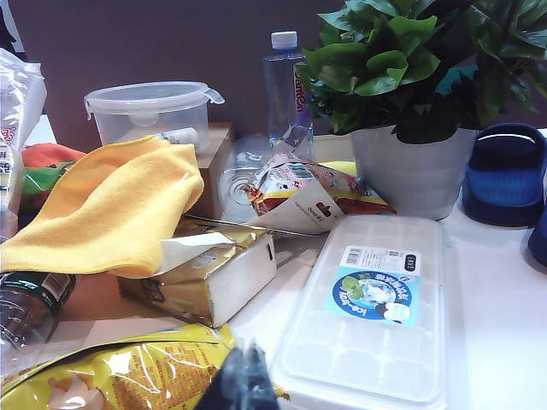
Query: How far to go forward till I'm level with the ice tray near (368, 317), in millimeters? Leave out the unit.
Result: 149
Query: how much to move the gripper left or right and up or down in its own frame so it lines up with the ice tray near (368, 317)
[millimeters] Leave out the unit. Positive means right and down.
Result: +75, +150
